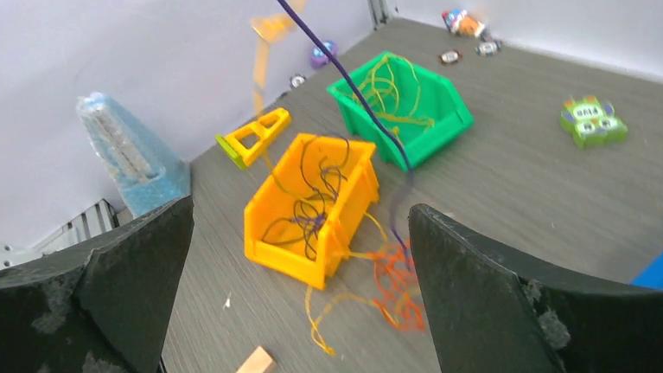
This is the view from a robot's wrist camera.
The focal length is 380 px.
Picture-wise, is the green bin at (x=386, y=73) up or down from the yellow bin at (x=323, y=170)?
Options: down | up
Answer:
up
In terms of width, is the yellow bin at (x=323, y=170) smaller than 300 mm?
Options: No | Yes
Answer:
Yes
